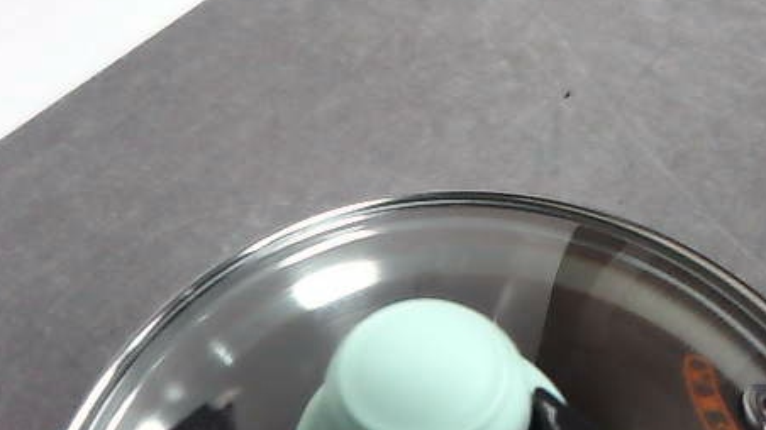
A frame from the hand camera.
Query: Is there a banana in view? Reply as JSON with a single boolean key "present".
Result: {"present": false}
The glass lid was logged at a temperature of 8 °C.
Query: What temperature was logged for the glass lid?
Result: The glass lid was logged at 8 °C.
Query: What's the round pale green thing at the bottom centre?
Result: the lid's knob
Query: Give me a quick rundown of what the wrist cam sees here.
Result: A clear glass lid with a metal rim and a mint green knob fills the lower part of the frame. It's over a grey surface, with something dark brown with orange markings visible through the glass on the right. A bright white area shows in the top left corner, and dark bits that may be gripper tips poke in at the bottom edge.
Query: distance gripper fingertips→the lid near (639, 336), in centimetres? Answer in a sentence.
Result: From the end effector fingertips to the lid near (639, 336) it is 7.4 centimetres.
